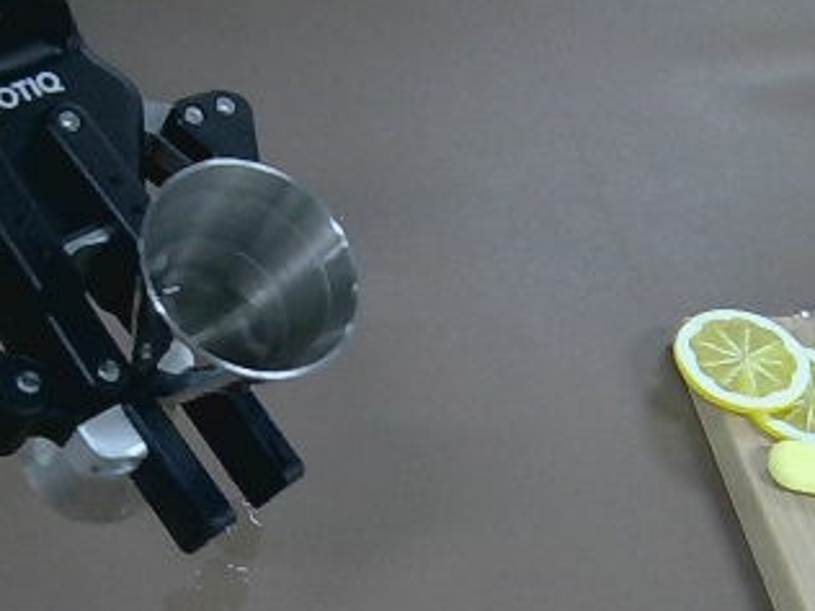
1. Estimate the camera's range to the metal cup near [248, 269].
Around 27.0 cm.
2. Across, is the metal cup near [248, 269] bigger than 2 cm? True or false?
True.
